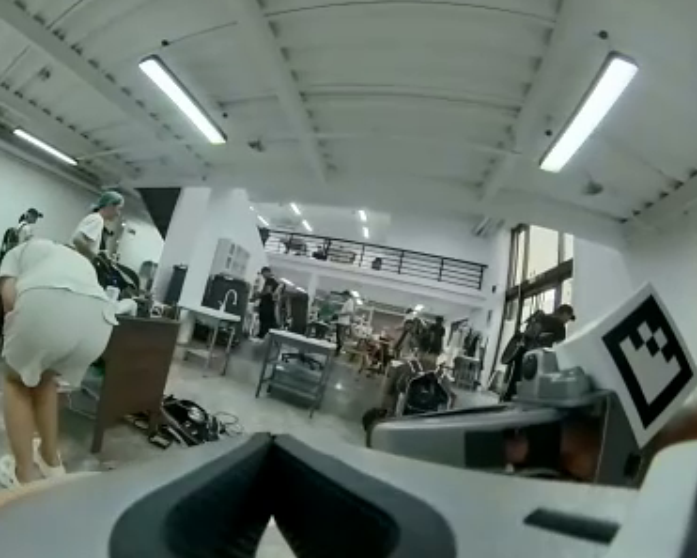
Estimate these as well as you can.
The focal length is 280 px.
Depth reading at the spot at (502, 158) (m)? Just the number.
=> 2.57
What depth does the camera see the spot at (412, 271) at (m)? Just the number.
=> 5.81
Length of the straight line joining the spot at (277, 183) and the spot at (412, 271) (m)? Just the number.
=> 3.33
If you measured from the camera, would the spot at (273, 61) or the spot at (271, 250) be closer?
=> spot at (273, 61)
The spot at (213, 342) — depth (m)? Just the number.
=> 3.11
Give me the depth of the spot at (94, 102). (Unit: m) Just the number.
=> 2.15
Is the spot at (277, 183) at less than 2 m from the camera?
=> No.
